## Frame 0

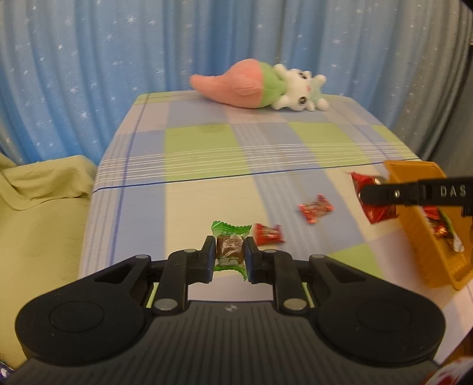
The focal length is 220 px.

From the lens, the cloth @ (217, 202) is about 337 mm away.
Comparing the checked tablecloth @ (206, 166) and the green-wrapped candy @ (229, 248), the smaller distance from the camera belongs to the green-wrapped candy.
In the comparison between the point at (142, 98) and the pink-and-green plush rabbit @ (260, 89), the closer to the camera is the pink-and-green plush rabbit @ (260, 89).
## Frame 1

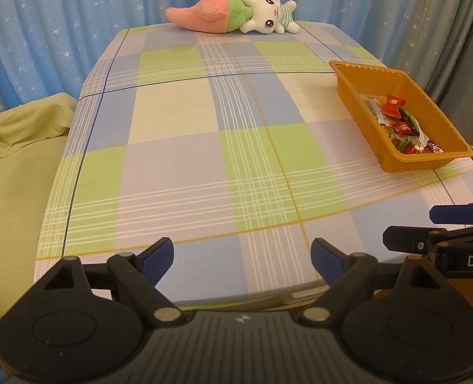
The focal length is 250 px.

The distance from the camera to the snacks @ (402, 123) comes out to 399 mm.
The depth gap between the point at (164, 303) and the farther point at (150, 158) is 288 mm.
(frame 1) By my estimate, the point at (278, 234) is 294 mm from the camera.
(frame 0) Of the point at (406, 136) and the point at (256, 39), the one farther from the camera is the point at (406, 136).
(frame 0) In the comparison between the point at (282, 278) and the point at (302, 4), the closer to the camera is the point at (282, 278).
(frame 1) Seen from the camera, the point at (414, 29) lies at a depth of 902 mm.
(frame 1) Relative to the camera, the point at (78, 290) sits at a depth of 65 mm.
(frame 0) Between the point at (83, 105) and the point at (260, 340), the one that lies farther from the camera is the point at (83, 105).
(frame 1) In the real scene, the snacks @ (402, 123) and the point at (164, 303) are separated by 499 mm, point to point.
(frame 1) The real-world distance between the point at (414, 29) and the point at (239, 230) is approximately 1444 mm.
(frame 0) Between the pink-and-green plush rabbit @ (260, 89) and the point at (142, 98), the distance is 375 mm.
